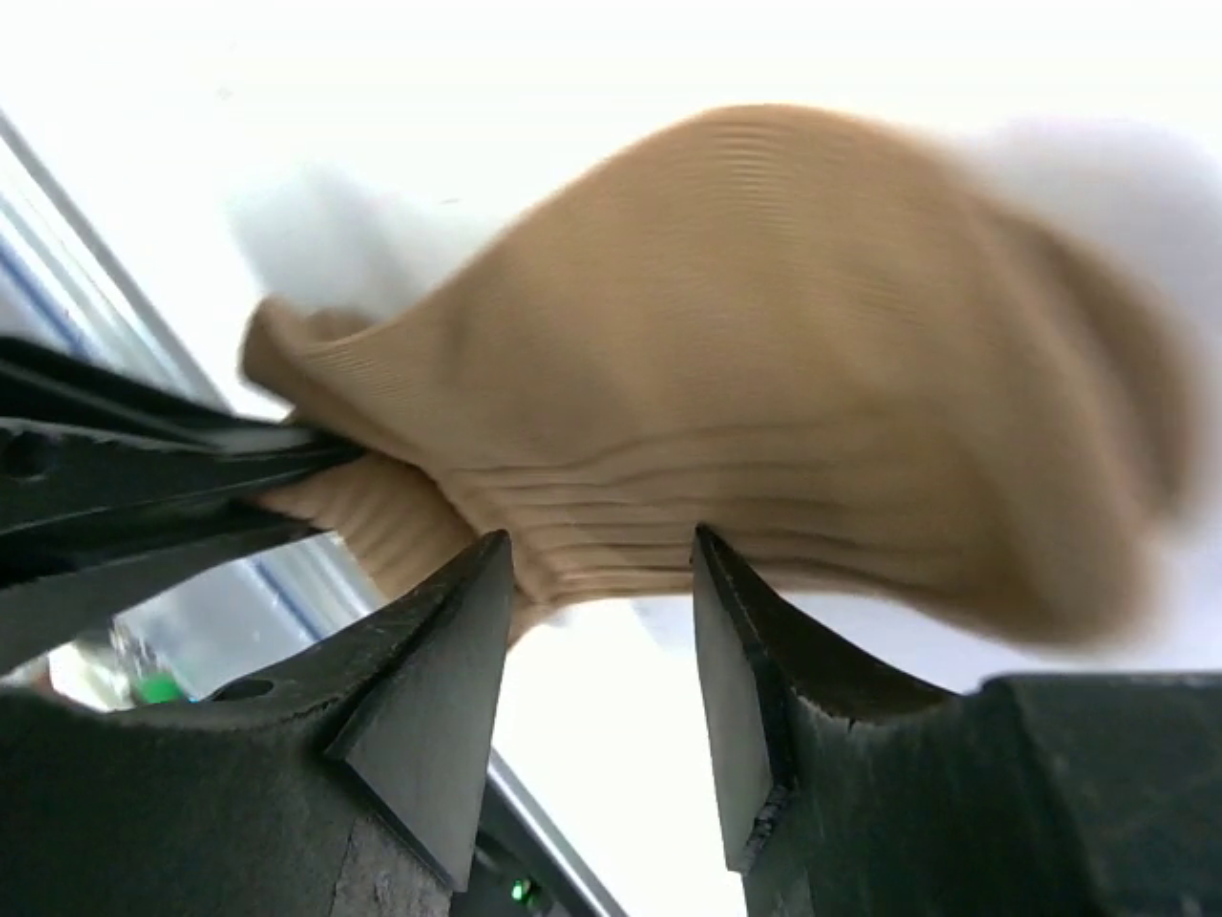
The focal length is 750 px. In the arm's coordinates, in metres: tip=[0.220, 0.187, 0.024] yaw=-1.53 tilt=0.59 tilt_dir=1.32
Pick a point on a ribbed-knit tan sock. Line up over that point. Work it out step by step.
Ribbed-knit tan sock: at (774, 333)
Spot straight below the gripper: (625, 519)
Error right in the image ≈ 0.026 m
Error up in the image ≈ 0.053 m
Image right, in the arm's axes = (cos(yaw), sin(yaw)) = (cos(-1.53), sin(-1.53)) = (0.041, -0.999)
Image up, in the arm's axes = (-sin(yaw), cos(yaw)) = (0.999, 0.041)
Move = error right × image right + error up × image up = 0.026 × (0.041, -0.999) + 0.053 × (0.999, 0.041) = (0.054, -0.024) m
New position = tip + move = (0.220, 0.187) + (0.054, -0.024) = (0.274, 0.163) m
Length of the move = √(0.054² + (-0.024)²) = 0.059 m
Lined up to begin with (within 0.02 m)? 0.059 ≥ 0.02, so no
